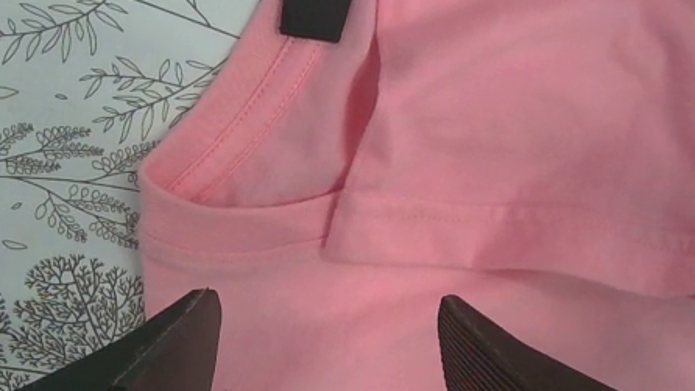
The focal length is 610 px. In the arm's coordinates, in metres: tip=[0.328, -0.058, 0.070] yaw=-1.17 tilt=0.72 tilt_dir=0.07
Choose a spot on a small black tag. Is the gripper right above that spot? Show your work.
Small black tag: at (315, 8)
Where the gripper would land: (281, 256)
Offset right in the image ≈ 0.011 m
Offset up in the image ≈ 0.077 m
Image right, in the arm's axes = (cos(yaw), sin(yaw)) = (cos(-1.17), sin(-1.17)) = (0.390, -0.921)
Image up, in the arm's axes = (-sin(yaw), cos(yaw)) = (0.921, 0.390)
Move = offset right × image right + offset up × image up = 0.011 × (0.390, -0.921) + 0.077 × (0.921, 0.390) = (0.075, 0.020) m
Target = tip + move = (0.328, -0.058) + (0.075, 0.020) = (0.403, -0.038) m
Length of the move = √(0.075² + 0.020²) = 0.078 m
Lined up (within 0.02 m)? 0.078 ≥ 0.02, so no
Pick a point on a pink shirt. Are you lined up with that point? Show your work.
Pink shirt: at (564, 125)
Where the gripper would land: (281, 256)
Offset right in the image ≈ 0.100 m
Offset up in the image ≈ 0.042 m
Image right, in the arm's axes = (cos(yaw), sin(yaw)) = (cos(-1.17), sin(-1.17)) = (0.390, -0.921)
Image up, in the arm's axes = (-sin(yaw), cos(yaw)) = (0.921, 0.390)
Move = offset right × image right + offset up × image up = 0.100 × (0.390, -0.921) + 0.042 × (0.921, 0.390) = (0.078, -0.076) m
Target = tip + move = (0.328, -0.058) + (0.078, -0.076) = (0.406, -0.134) m
Length of the move = √(0.078² + (-0.076)²) = 0.109 m
Lined up (within 0.02 m)? 0.109 ≥ 0.02, so no
